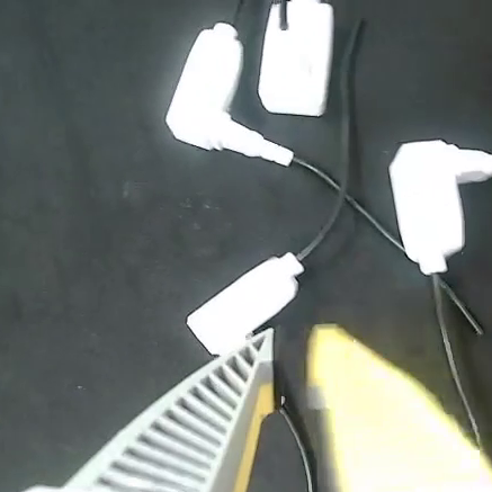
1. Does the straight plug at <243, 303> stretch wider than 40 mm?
no
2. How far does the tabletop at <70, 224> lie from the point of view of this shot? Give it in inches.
Somewhere near 10.5 in.
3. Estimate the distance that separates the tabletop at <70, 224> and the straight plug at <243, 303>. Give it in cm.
I'd say 10.9 cm.
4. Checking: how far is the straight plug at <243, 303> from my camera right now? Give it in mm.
About 226 mm from the camera.
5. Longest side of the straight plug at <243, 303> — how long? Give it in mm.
around 57 mm
